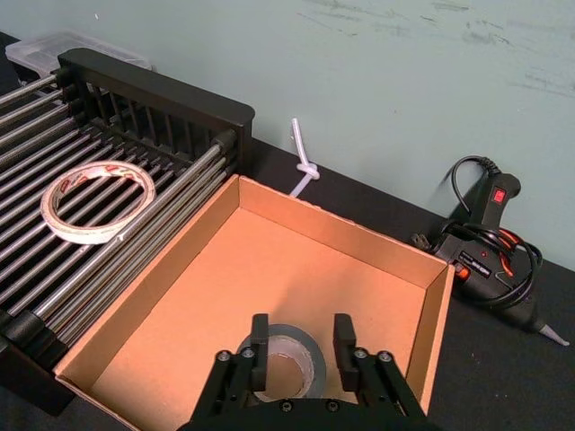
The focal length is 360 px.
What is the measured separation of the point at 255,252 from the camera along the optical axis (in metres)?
0.31

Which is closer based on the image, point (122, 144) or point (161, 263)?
point (161, 263)

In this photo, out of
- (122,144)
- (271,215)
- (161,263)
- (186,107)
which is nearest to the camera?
(161,263)

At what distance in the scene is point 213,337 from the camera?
257 mm

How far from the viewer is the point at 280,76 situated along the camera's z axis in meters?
0.36

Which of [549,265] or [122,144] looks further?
[122,144]

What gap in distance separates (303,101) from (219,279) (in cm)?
20.2

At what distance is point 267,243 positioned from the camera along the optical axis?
0.32m

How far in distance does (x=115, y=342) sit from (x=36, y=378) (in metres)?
0.06

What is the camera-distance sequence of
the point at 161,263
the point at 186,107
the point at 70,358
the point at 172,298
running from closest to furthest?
1. the point at 70,358
2. the point at 161,263
3. the point at 172,298
4. the point at 186,107

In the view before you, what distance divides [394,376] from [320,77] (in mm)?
280

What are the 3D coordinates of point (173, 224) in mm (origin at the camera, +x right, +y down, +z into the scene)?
(-88, 3, 267)

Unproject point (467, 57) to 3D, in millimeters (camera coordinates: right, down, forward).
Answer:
(136, -126, 269)

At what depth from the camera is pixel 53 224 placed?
285 mm

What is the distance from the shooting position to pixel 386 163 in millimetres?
365

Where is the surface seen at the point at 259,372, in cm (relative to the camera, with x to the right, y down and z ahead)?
(-1.3, 6.5, 15.1)

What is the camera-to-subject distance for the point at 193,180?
27.4 cm

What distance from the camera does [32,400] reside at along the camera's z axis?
0.19 m

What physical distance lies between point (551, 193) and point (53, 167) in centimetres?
46.3

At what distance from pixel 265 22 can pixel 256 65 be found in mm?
45

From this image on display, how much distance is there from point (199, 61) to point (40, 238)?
248 millimetres

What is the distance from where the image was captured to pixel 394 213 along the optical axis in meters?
0.36

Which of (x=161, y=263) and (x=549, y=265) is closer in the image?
(x=161, y=263)
